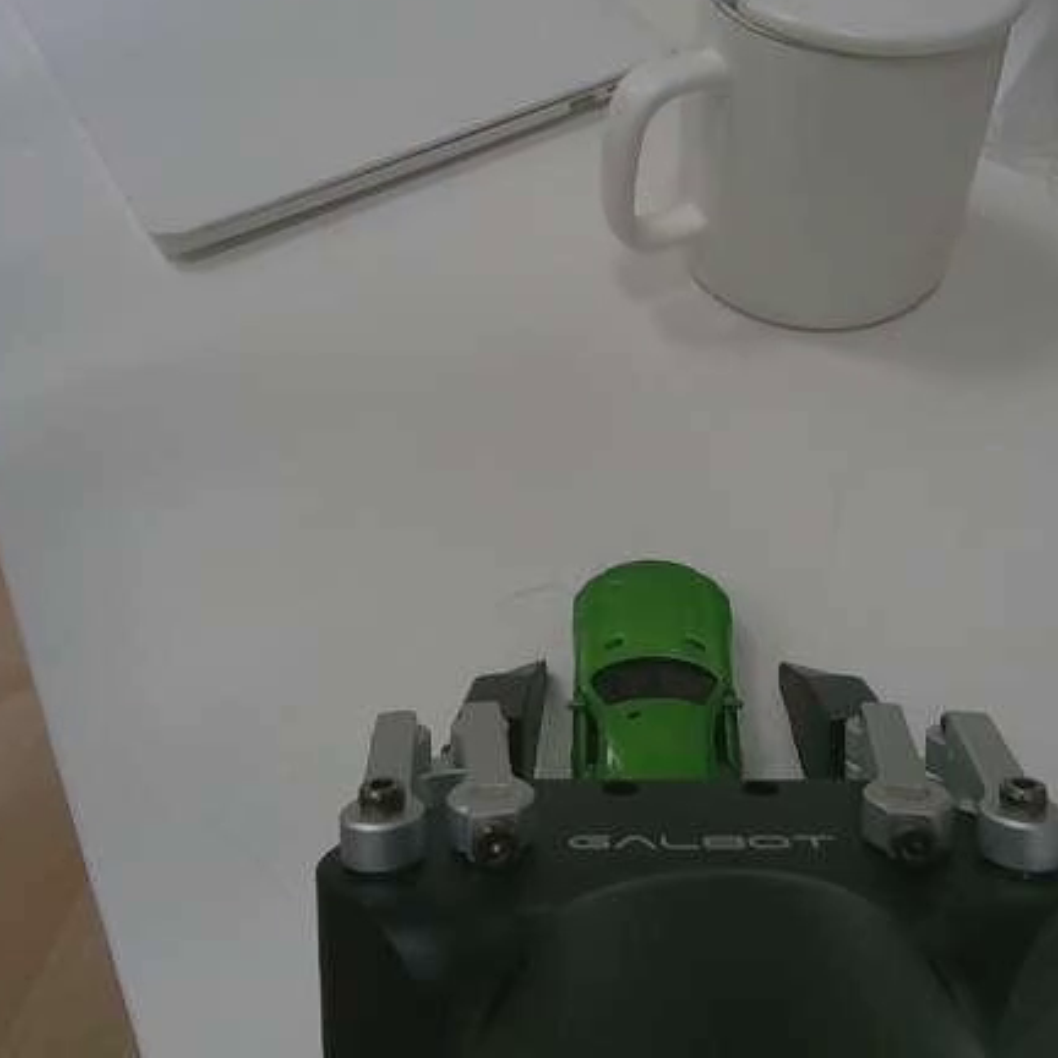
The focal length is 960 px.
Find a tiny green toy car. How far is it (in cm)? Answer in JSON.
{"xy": [657, 704], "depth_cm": 19.8}
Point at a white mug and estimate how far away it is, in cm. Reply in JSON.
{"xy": [836, 113], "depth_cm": 24.7}
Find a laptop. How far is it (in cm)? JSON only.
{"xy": [270, 52], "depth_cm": 38.4}
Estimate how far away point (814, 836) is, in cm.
12.7
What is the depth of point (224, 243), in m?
0.328
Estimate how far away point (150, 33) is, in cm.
39.3
